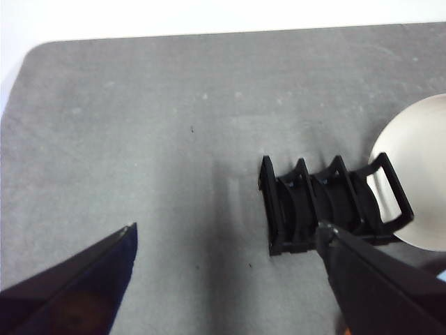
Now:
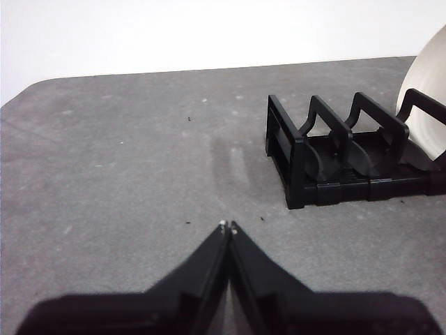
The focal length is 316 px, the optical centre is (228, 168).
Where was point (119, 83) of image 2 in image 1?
[118, 58]
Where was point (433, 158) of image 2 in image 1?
[383, 218]
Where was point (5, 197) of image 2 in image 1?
[55, 233]
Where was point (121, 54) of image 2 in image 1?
[115, 17]
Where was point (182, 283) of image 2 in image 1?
on the gripper
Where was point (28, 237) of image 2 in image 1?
hidden
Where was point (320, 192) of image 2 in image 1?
[294, 248]
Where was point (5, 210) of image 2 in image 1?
[60, 249]
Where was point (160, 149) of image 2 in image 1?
[170, 176]
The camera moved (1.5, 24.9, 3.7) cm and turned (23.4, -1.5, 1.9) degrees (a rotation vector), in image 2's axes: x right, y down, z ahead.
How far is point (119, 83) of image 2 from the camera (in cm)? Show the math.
Same point in image 1: (118, 58)
Lens distortion: small
With the camera's turn undone = (118, 58) rotated by (-23.4, 1.5, -1.9) degrees = (131, 195)
Parallax in y = 195 - 83 = 112 px
Pixels from centre = 195 - 168 = 27 px
Depth = (focal length × move down - pixels from centre × move ahead) / parallax = (316 × 24.9 - 27 × 3.7) / 112 = (7868.4 - 99.9) / 112 = 7768.5 / 112 = 69.4 cm
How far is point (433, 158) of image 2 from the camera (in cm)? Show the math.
Same point in image 1: (383, 218)
Lens distortion: small
With the camera's turn undone = (383, 218) rotated by (-23.4, 1.5, -1.9) degrees = (425, 364)
Parallax in y = 364 - 158 = 206 px
Pixels from centre = 364 - 168 = 196 px
Depth = (focal length × move down - pixels from centre × move ahead) / parallax = (316 × 24.9 - 196 × 3.7) / 206 = (7868.4 - 725.2) / 206 = 7143.2 / 206 = 34.7 cm
